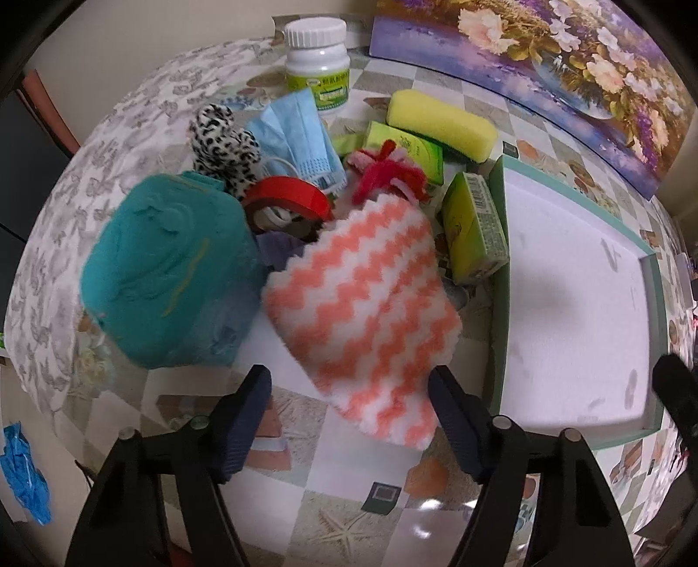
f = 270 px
- Which one's further back, the point at column 537, row 190 or the point at column 307, row 458?
- the point at column 537, row 190
- Which is nearer to the camera, would you say: the point at column 552, row 251 or the point at column 195, row 145?
- the point at column 195, row 145
- Can you tell how far the point at column 282, row 202 is from the camera?
- 13.0 cm
- Say which is nearer to the lens: the point at column 343, row 468 or the point at column 345, row 285.
- the point at column 345, row 285
